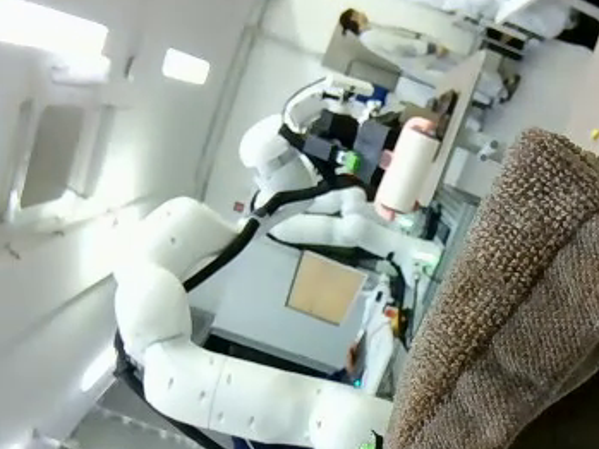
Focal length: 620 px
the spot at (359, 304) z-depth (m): 3.07
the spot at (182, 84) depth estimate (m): 4.25
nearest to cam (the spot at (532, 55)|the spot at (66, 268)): spot at (66, 268)
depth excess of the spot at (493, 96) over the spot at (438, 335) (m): 4.61
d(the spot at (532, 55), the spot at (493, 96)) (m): 0.53
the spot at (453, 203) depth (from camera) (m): 2.35
